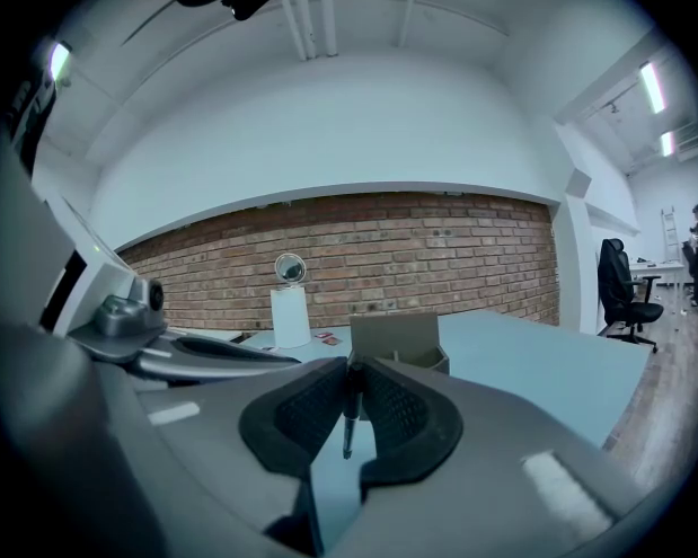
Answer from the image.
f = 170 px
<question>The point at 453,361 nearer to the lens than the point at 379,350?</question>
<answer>No</answer>
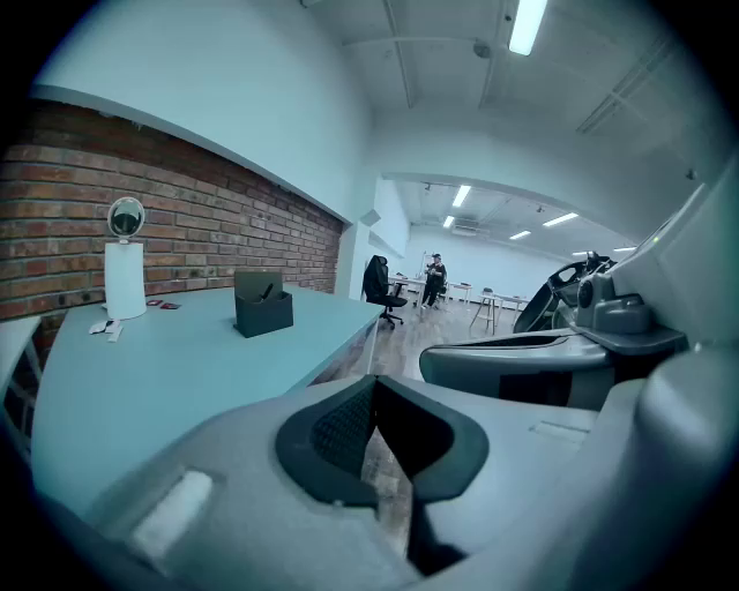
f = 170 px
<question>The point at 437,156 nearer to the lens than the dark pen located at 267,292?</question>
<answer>No</answer>
